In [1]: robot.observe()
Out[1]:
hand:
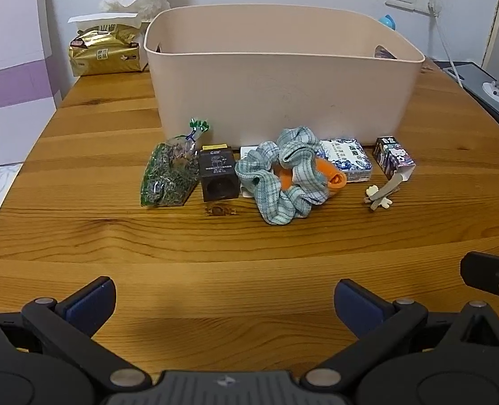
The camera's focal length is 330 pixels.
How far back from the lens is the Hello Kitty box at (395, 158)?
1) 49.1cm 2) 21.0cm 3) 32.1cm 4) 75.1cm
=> 3
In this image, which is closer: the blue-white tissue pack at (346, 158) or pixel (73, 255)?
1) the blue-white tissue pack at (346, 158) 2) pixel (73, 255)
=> 2
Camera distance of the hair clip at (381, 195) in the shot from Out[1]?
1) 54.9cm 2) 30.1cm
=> 2
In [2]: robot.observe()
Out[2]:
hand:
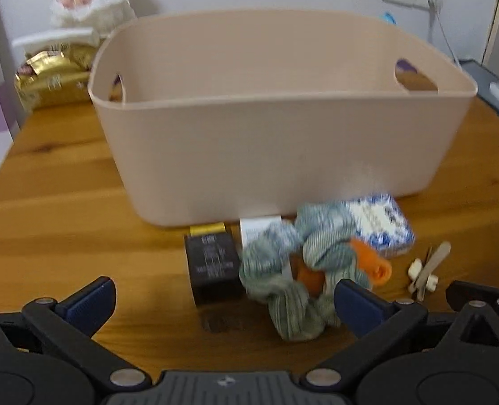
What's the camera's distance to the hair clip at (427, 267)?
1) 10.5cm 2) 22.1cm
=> 2
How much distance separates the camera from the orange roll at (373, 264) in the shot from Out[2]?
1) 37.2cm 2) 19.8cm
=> 2
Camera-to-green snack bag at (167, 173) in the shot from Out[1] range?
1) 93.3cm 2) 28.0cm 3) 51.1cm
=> 2
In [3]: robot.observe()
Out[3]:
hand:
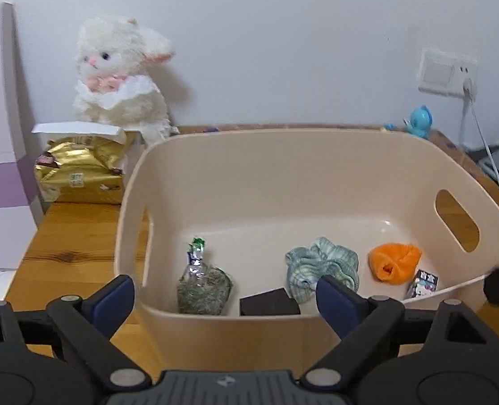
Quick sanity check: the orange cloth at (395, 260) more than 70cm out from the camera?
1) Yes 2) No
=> 2
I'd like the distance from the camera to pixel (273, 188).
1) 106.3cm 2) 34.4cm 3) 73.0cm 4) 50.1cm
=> 2
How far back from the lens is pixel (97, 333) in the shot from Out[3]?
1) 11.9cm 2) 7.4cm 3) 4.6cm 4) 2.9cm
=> 2
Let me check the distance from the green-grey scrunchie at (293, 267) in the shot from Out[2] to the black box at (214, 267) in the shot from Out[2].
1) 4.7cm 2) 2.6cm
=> 1
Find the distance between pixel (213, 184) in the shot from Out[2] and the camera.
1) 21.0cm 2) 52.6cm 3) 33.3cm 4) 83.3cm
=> 1
